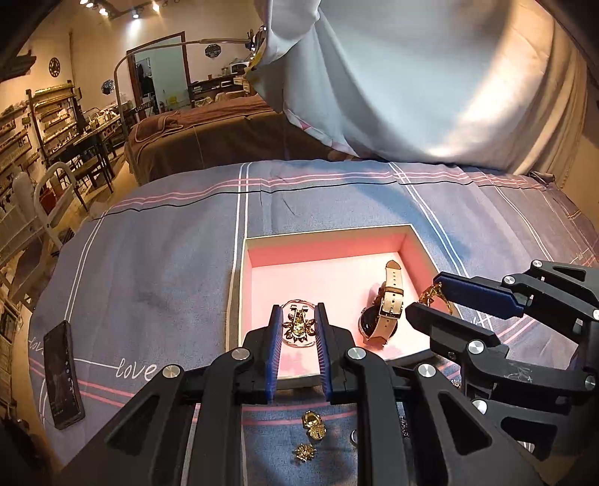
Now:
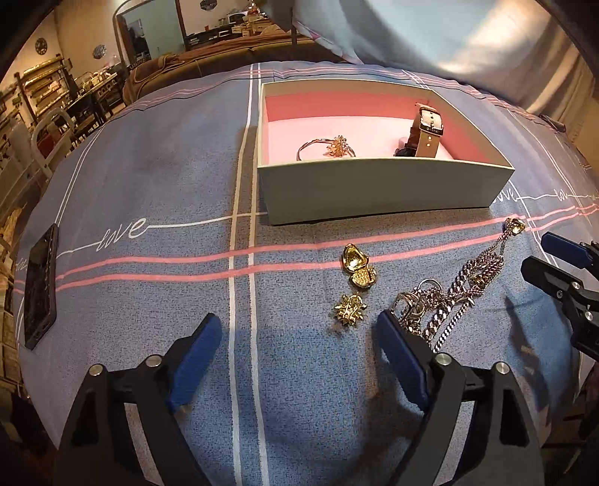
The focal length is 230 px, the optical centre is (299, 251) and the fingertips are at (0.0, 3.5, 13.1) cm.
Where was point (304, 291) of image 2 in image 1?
[276, 437]
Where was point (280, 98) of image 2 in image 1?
[261, 249]
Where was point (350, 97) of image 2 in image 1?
[327, 245]
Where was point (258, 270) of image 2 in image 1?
[245, 423]
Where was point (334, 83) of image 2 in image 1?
[312, 235]
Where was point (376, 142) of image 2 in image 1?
[347, 298]
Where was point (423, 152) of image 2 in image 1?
[380, 332]
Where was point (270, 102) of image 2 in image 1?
[252, 253]
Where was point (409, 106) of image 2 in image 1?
[385, 243]
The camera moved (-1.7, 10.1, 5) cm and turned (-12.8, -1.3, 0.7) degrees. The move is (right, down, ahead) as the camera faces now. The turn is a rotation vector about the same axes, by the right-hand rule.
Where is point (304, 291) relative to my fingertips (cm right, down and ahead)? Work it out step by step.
Match in image 1: (276, 437)
Lens distortion: too large to triangulate
Depth ≈ 13.0 cm
Right of the camera = (x − centre x) × depth / focal length = (304 − 299) × 13.0 / 230 = 0.3 cm
Down from the camera = (y − centre y) × depth / focal length = (291 − 251) × 13.0 / 230 = 2.3 cm
Offset = (right, down, depth) − fingertips = (0.3, 2.3, 13.0) − (0.0, 3.5, 13.1) = (0.3, -1.2, -0.1) cm
Between the fingers? maybe
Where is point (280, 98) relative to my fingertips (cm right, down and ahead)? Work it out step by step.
Match in image 1: (261, 249)
Lens distortion: too large to triangulate
Depth ≈ 20.0 cm
Right of the camera ≈ -2.0 cm
Down from the camera ≈ -15.9 cm
Offset = (right, down, depth) − fingertips = (-2.0, -15.9, 20.0) − (0.0, 3.5, 13.1) = (-2.0, -19.4, 6.9) cm
Between the fingers? no
